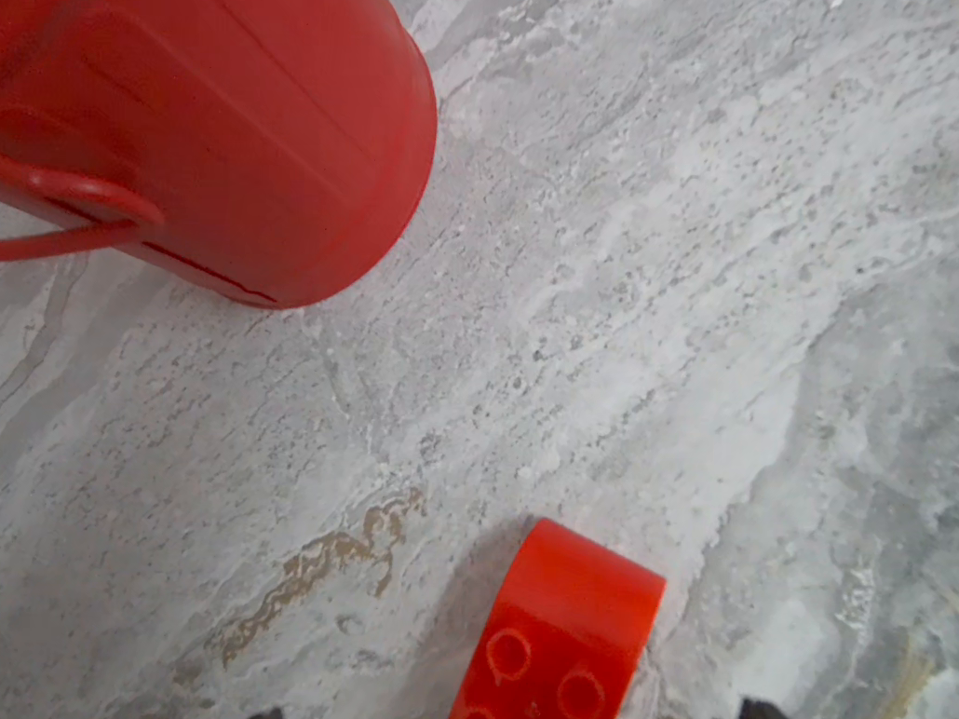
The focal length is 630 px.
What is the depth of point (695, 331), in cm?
14.9
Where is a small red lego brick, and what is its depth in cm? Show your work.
Pixel: (552, 668)
Opposite edges: (478, 640), (624, 698)
Apparent span = √((624 − 478)² + (698 − 640)²) = 157 px
Physical span ≈ 3.1 cm
Distance = focal length × physical span / apparent span = 630 × 3.1 / 157 = 12.4 cm
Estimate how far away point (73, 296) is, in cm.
20.1
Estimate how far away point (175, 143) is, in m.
0.105
